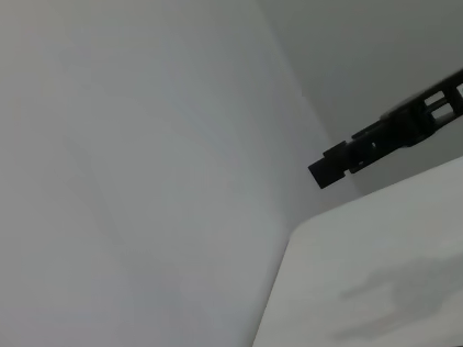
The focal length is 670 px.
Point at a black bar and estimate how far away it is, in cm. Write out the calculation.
Pixel: (408, 121)
Opposite edges: (407, 99), (429, 136)
Span in pixels = sqrt((429 - 407)**2 + (136 - 99)**2) = 43 px
True span ~ 2.9 cm
Depth = focal length * true span / span in pixels = 670 * 2.9 / 43 = 45.2 cm
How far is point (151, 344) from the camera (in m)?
0.495
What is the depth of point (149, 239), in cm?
53.3
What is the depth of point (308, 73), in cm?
92.7
